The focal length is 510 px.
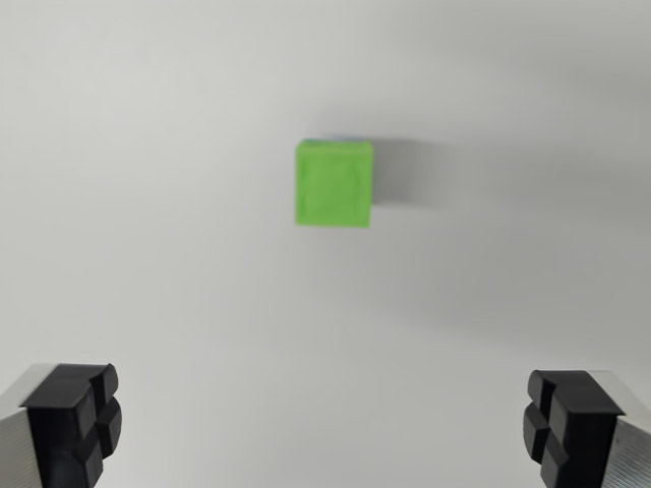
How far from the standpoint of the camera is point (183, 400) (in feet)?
1.733

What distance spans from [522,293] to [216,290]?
0.957 ft

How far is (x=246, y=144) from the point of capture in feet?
1.498

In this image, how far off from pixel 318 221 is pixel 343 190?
28 millimetres

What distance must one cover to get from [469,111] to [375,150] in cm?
8.7

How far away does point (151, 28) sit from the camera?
0.431 meters

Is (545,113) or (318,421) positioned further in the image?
(318,421)

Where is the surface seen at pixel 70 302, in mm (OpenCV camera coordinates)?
(-253, 55, 500)

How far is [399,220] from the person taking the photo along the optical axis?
473mm

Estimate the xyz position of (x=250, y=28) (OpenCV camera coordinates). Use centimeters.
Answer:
(-6.9, -18.0, 43.0)

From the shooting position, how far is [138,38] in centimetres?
43.3

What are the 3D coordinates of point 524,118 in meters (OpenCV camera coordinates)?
(0.165, -0.110, 0.447)

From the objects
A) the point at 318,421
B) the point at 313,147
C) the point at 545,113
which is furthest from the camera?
the point at 318,421

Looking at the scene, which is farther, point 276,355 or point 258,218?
point 276,355

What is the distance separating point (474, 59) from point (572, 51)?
0.264 feet

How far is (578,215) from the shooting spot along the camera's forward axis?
0.469m

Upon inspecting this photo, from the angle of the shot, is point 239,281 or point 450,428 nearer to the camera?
point 239,281

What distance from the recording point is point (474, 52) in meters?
0.433

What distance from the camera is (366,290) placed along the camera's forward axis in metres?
0.493

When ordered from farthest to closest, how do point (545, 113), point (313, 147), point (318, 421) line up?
point (318, 421)
point (545, 113)
point (313, 147)

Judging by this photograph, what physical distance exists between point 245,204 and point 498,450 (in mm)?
362

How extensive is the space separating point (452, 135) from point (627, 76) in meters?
0.151

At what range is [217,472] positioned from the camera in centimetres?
55.2
